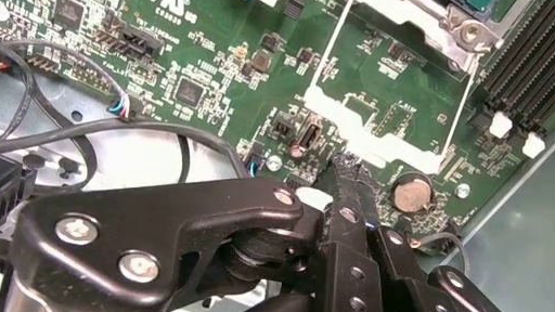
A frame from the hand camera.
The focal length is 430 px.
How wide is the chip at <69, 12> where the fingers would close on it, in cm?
I'd estimate 1.2 centimeters.
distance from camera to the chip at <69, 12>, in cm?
It's about 18.3 centimeters away.
